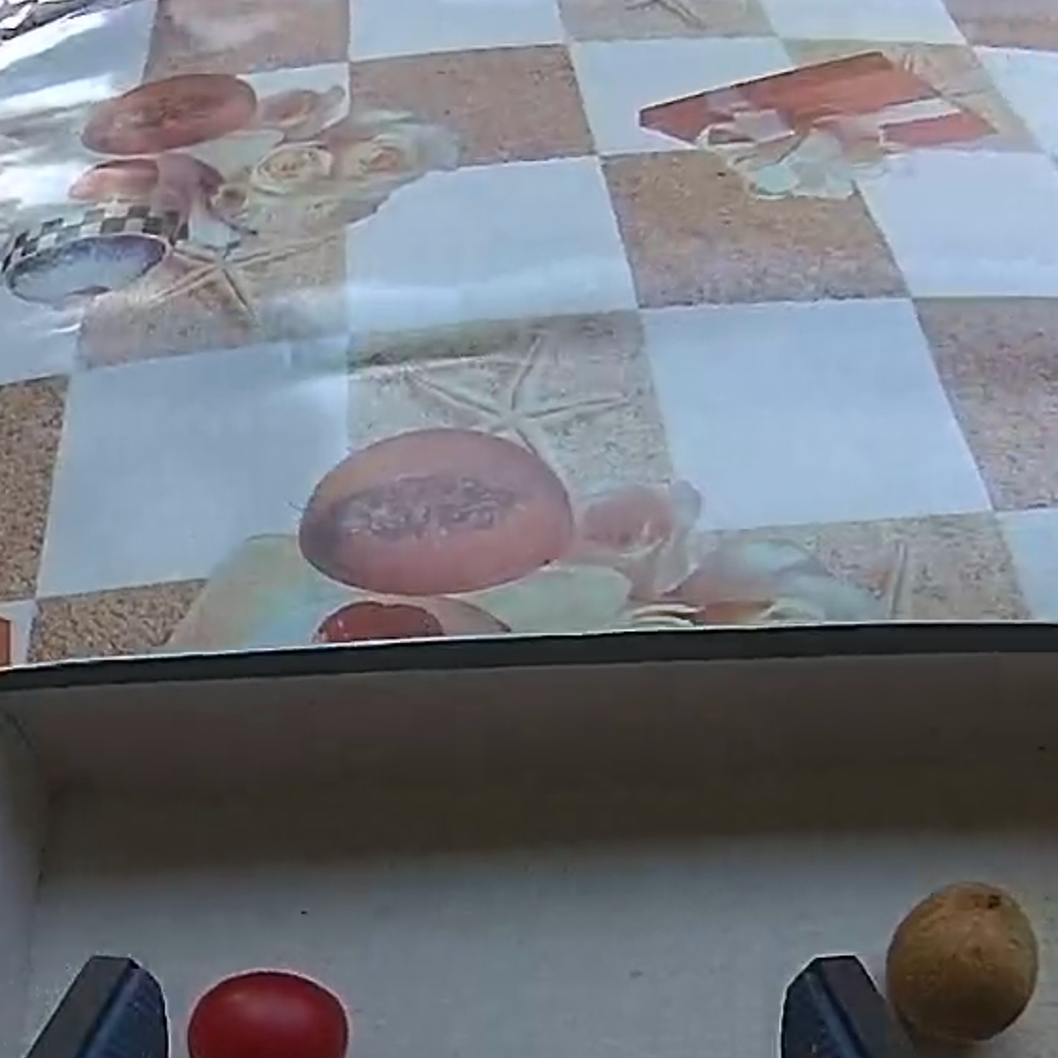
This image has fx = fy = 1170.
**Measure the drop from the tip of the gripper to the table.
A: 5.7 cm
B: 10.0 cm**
A

